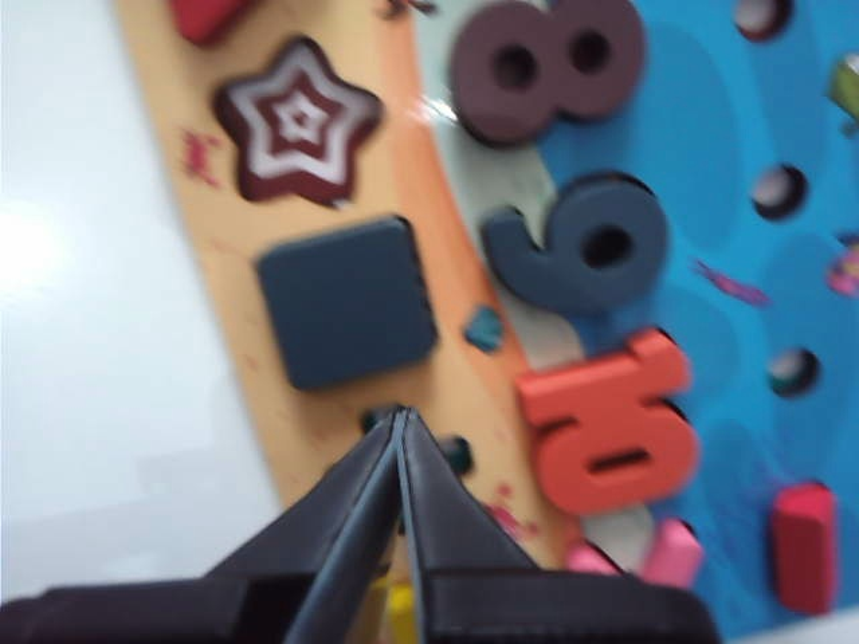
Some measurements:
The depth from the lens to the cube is 0.130 m.
